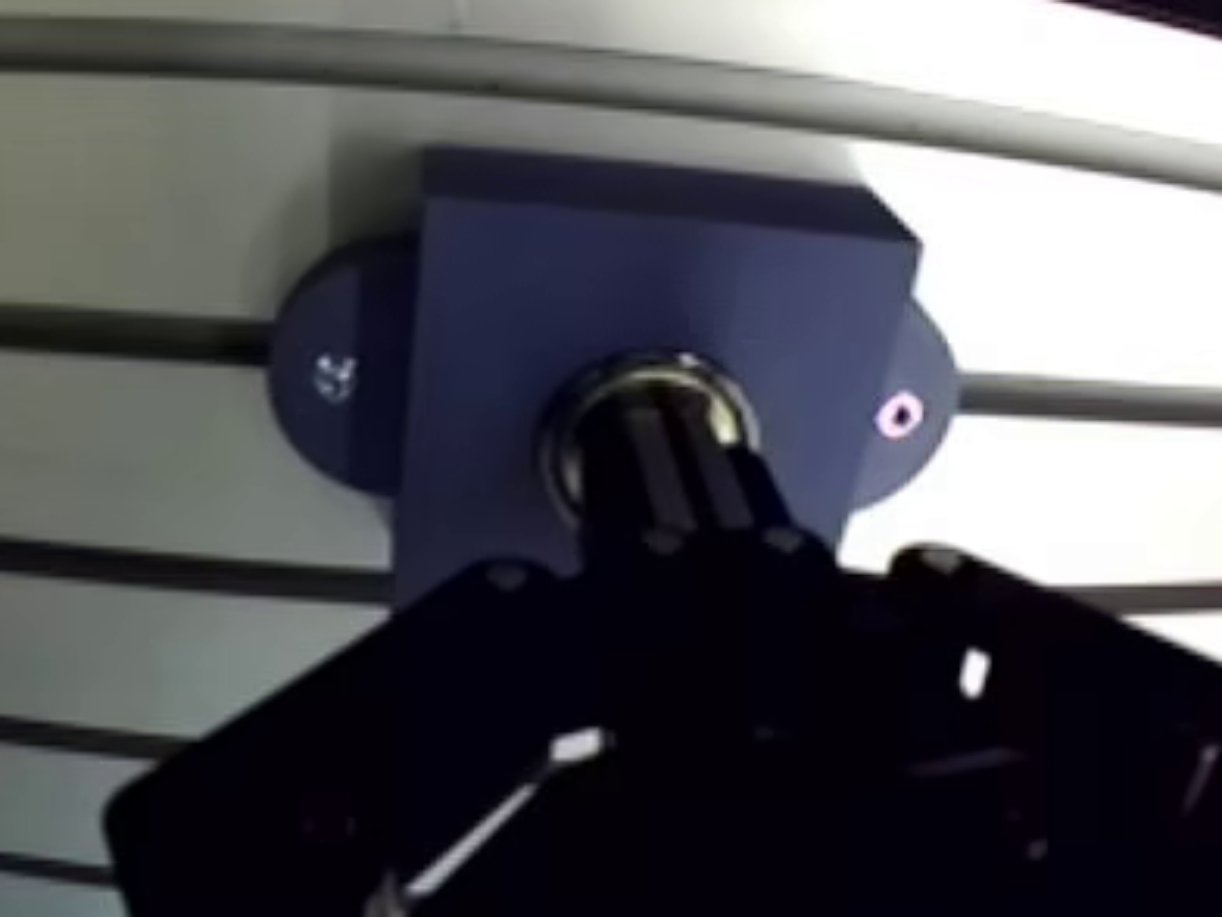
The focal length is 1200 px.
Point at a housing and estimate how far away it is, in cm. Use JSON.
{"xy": [512, 276], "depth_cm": 16.9}
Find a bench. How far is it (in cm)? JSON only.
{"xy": [45, 213], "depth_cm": 18.8}
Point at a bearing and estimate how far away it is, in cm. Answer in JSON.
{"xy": [643, 369], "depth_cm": 17.3}
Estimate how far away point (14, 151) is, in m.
0.184
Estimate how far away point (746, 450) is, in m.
0.172
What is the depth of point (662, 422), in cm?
16.9
